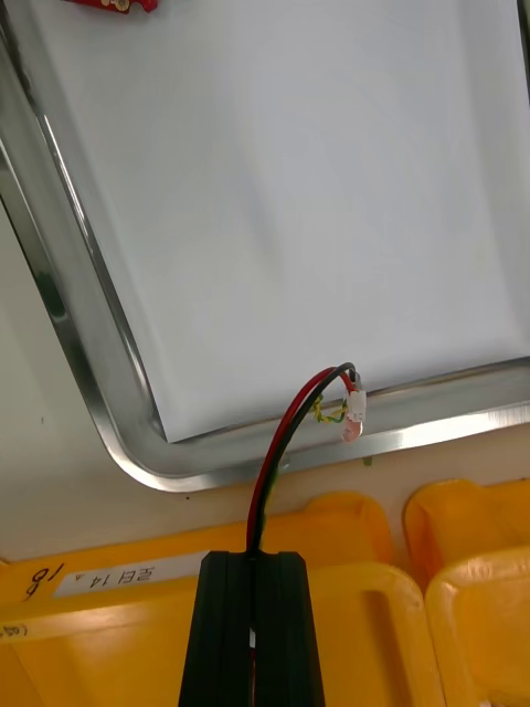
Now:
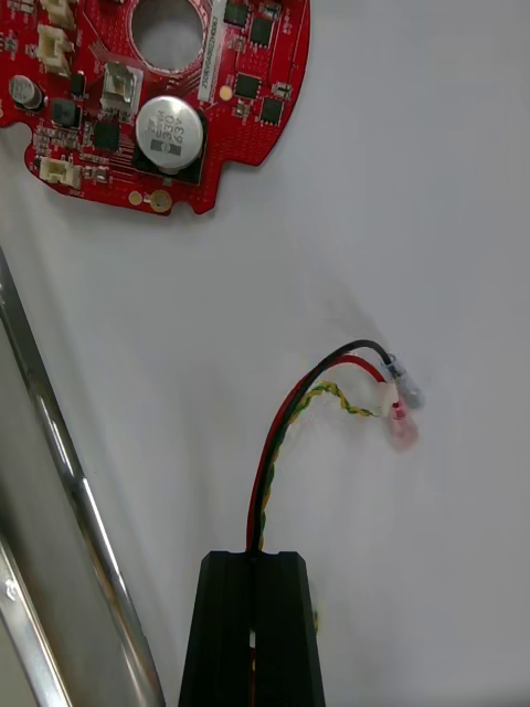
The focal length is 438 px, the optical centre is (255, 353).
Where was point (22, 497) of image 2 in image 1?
[46, 211]
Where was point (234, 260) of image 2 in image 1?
[173, 47]
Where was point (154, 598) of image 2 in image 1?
[137, 308]
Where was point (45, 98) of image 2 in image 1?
out of view
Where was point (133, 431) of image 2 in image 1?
[116, 180]
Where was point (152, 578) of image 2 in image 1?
[136, 293]
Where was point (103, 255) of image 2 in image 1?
[88, 50]
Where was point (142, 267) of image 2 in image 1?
[115, 57]
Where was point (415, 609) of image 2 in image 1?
[314, 306]
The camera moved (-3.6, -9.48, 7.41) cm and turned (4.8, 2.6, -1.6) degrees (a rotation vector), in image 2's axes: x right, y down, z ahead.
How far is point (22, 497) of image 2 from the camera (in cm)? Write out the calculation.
Match in image 1: (46, 211)
Lens distortion: small
Corrected for the turn = (46, 211) rotated by (-4.8, -2.6, 1.6) degrees = (30, 242)
Disparity in y = 242 - 497 = -255 px
Pixels from centre = 242 - 353 = -111 px
Depth = (focal length * move down - pixels from centre * move ahead) / disparity = (438 * (-9.48) - (-111) * 7.41) / (-255) = (-4152.24 - (-822.51)) / (-255) = -3329.73 / (-255) = 13.1 cm
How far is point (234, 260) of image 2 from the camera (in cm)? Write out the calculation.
Match in image 1: (173, 47)
Lens distortion: small
Corrected for the turn = (173, 47) rotated by (-4.8, -2.6, 1.6) degrees = (165, 94)
Disparity in y = 94 - 260 = -166 px
Pixels from centre = 94 - 353 = -259 px
Depth = (focal length * move down - pixels from centre * move ahead) / disparity = (438 * (-9.48) - (-259) * 7.41) / (-166) = (-4152.24 - (-1919.19)) / (-166) = -2233.05 / (-166) = 13.5 cm
